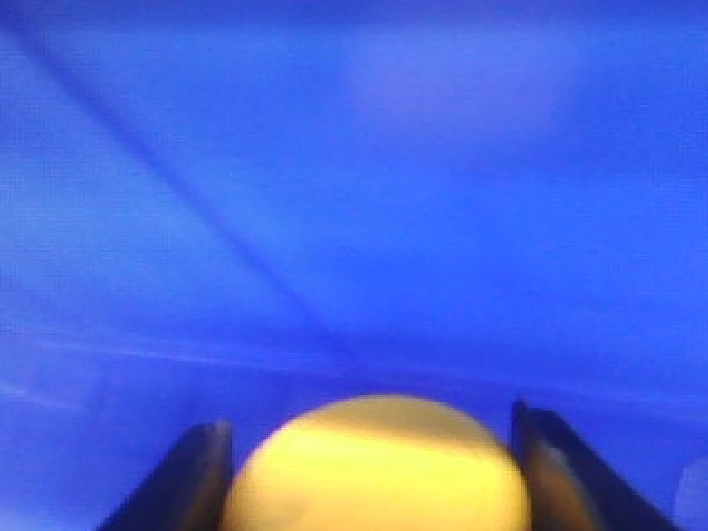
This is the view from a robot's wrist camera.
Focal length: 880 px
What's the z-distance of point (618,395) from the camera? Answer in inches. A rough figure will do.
6 inches.

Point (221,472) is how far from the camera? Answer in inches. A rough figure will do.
4 inches.

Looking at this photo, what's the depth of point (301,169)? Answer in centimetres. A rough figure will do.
9 centimetres.

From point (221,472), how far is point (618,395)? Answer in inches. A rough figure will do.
3 inches.

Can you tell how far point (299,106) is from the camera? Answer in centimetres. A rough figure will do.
8 centimetres.

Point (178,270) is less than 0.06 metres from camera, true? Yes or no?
No.

